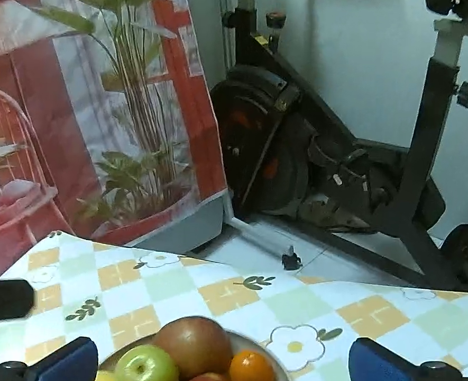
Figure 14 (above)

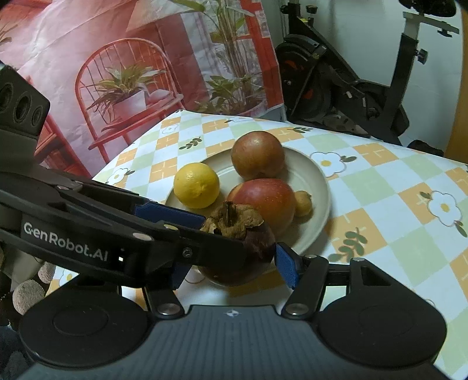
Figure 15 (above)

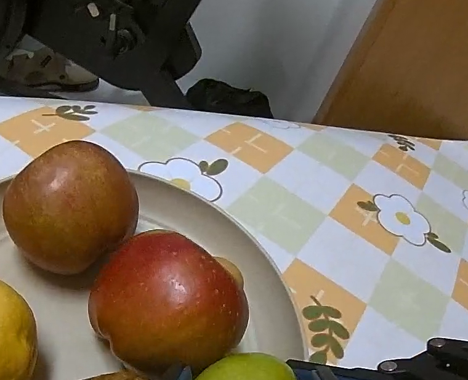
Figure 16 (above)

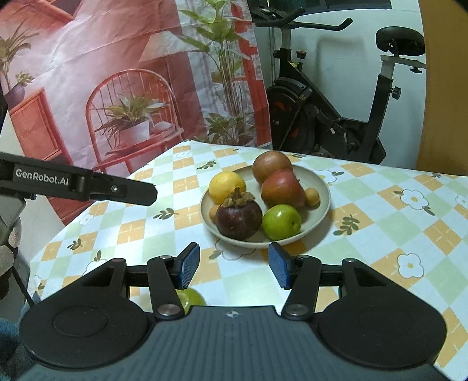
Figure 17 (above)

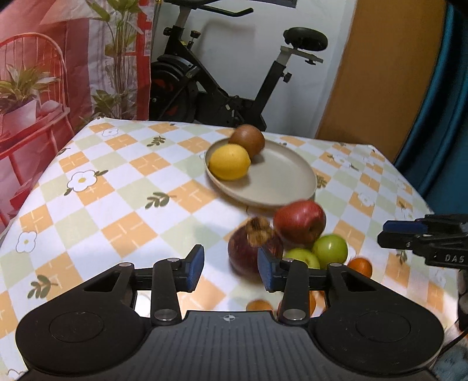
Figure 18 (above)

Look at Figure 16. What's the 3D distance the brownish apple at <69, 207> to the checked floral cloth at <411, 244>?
The brownish apple at <69, 207> and the checked floral cloth at <411, 244> are 25.1 cm apart.
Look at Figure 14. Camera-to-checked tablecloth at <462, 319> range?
The checked tablecloth at <462, 319> sits 32.2 cm from the camera.
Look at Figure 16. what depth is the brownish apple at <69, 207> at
Seen from the camera, the brownish apple at <69, 207> lies at a depth of 18.7 cm.
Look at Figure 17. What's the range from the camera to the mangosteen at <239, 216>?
The camera is separated from the mangosteen at <239, 216> by 25.3 cm.
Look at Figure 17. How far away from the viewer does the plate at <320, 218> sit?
The camera's distance to the plate at <320, 218> comes out to 26.1 cm.
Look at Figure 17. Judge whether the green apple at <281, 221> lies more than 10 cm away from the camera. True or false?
True
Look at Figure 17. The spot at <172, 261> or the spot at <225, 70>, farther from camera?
Between the spot at <172, 261> and the spot at <225, 70>, the object deeper in the scene is the spot at <225, 70>.
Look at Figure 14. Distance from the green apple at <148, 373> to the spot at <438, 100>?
Between the spot at <438, 100> and the green apple at <148, 373>, the distance is 73.7 cm.
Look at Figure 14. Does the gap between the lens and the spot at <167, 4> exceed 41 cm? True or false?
True
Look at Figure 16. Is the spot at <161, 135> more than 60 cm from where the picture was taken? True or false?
False
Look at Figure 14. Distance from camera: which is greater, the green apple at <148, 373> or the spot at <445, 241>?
Comparing how far the green apple at <148, 373> and the spot at <445, 241> are from the camera, the farther is the spot at <445, 241>.
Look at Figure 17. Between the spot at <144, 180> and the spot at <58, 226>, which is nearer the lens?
The nearer to the camera, of the spot at <58, 226> and the spot at <144, 180>, is the spot at <144, 180>.
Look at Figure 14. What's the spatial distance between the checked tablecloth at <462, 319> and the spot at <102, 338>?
The spot at <102, 338> lies at a distance from the checked tablecloth at <462, 319> of about 37.2 cm.
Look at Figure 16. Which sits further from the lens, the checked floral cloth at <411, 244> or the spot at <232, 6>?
Comparing the checked floral cloth at <411, 244> and the spot at <232, 6>, the more distant object is the spot at <232, 6>.
